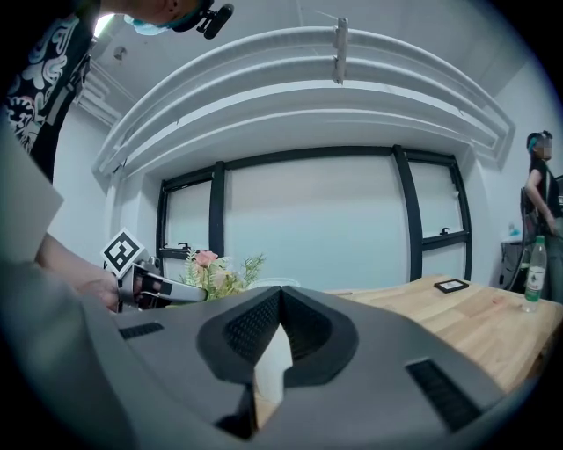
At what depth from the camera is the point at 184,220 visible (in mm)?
1242

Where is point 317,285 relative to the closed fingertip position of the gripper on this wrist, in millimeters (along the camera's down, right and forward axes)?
(454, 292, 876)

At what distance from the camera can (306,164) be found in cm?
109.5

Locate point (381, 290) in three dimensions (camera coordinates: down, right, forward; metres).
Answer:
(0.357, 0.519, 0.548)

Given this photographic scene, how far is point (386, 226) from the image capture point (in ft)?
3.05

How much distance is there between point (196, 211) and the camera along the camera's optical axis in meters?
1.21

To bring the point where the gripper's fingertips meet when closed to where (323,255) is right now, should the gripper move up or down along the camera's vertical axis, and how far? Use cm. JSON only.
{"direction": "down", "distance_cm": 21.0}

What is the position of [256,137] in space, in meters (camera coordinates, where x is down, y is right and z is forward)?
(-0.649, -0.192, 0.909)

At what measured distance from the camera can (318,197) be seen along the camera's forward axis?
3.446 feet

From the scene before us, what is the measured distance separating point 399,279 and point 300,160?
4.460 feet

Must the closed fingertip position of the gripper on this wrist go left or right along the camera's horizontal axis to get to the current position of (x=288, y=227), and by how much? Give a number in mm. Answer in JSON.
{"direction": "right", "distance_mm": 60}

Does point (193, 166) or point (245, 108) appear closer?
point (245, 108)

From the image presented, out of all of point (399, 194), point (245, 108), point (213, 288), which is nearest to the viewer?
point (213, 288)

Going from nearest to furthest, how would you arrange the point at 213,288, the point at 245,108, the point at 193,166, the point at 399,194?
1. the point at 213,288
2. the point at 245,108
3. the point at 399,194
4. the point at 193,166

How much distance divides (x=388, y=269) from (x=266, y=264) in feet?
3.35

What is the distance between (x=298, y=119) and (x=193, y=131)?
944mm

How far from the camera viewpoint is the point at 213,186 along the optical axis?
3.777 ft

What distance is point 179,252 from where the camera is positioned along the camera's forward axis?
116.3cm

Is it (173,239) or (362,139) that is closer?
(362,139)

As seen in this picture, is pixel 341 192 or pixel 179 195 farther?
pixel 179 195

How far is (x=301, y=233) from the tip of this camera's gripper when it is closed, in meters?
0.95

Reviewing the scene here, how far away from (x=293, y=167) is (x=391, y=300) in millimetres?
1133

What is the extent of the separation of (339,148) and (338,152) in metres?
0.04

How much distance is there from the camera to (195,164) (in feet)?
3.79

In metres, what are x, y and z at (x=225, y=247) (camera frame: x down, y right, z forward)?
(0.234, -0.511, 1.149)

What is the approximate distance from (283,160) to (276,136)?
0.24 m

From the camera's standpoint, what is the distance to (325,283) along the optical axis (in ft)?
3.19
